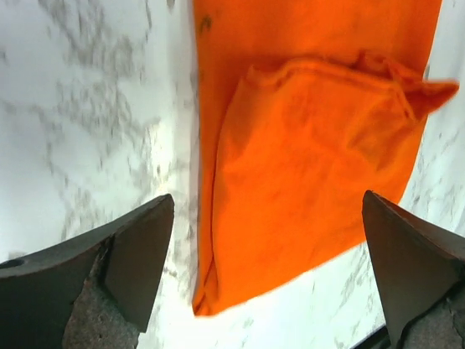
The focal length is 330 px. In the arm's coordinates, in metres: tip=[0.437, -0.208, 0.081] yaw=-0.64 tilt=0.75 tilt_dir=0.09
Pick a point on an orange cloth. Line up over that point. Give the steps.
Orange cloth: at (312, 119)
Where the gripper would land: (208, 157)
Gap right in the image ≈ 0.069 m
Gap up in the image ≈ 0.015 m
Image right, in the arm's axes = (cos(yaw), sin(yaw)) = (cos(-0.64), sin(-0.64)) = (0.802, -0.597)
Image up, in the arm's axes = (-sin(yaw), cos(yaw)) = (0.597, 0.802)
Move = gap right × image right + gap up × image up = 0.069 × (0.802, -0.597) + 0.015 × (0.597, 0.802) = (0.064, -0.029) m
Target = tip + move = (0.437, -0.208) + (0.064, -0.029) = (0.501, -0.237) m
Length of the move = √(0.064² + (-0.029)²) = 0.070 m
Lined up before the move (within 0.02 m)? 0.070 ≥ 0.02, so no
